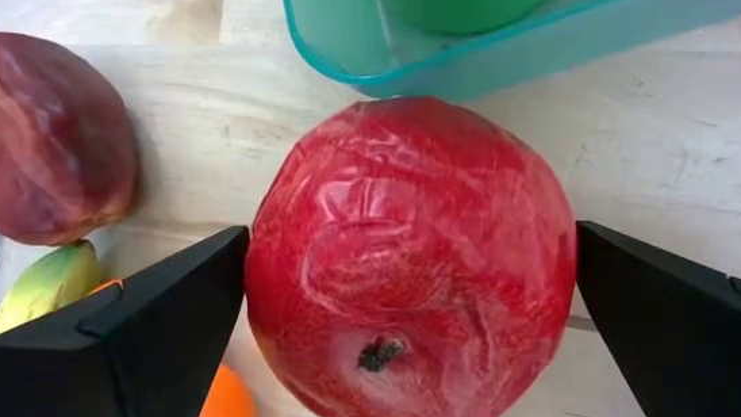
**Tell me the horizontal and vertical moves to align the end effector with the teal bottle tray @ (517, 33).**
Move 15 millimetres to the right and 52 millimetres up to align with the teal bottle tray @ (517, 33).

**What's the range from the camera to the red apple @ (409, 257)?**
73 millimetres.

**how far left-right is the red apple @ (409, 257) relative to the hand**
From here, 5 millimetres to the left.

